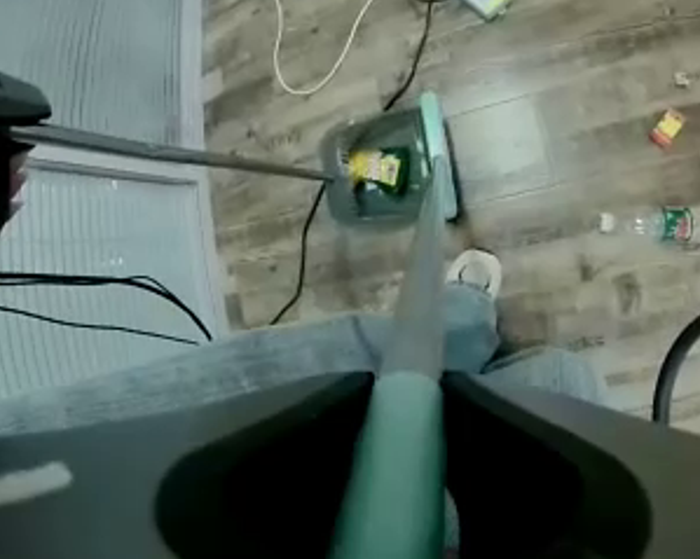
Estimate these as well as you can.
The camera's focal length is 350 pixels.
Check whether the distance from the camera to the dustpan @ (375, 176) exceeds 20 inches. Answer yes or no. Answer: Yes.
How far back from pixel (640, 235) is pixel (134, 33) along the optical axis in inches? Answer: 11.8 inches.
So how much further back is pixel (104, 66) than pixel (553, 263), then in inches? Answer: 5.2 inches.
Depth estimate for pixel (151, 22), please. (in inches) Answer: 36.0 inches.
Work out how far pixel (146, 356) is from the camera's viewpoint. (in inches) Answer: 35.3 inches.
I want to know how far pixel (289, 274) is from the camera. (in inches) Answer: 38.7 inches.
